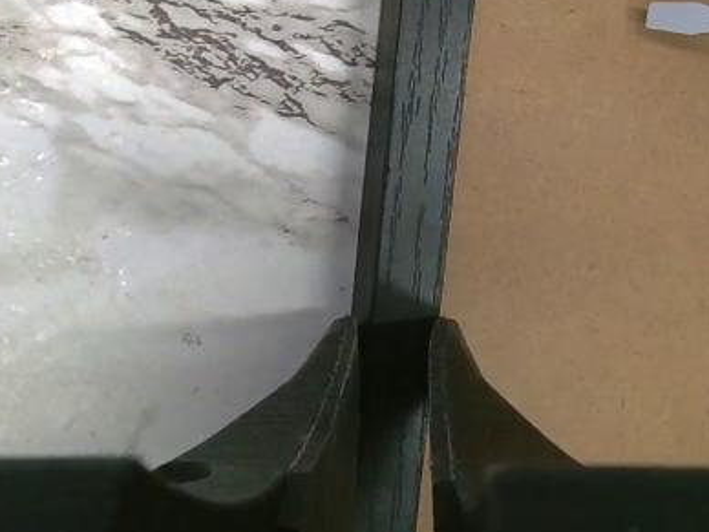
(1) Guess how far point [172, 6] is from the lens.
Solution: 139 millimeters.
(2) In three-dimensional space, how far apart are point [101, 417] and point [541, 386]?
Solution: 94 millimeters.
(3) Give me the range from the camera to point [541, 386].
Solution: 161 millimeters.
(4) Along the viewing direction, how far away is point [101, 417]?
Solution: 149 millimeters.
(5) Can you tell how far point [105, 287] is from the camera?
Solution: 145 millimeters.
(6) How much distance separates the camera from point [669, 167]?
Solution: 160 millimeters.
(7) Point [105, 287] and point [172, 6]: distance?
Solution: 56 millimeters.
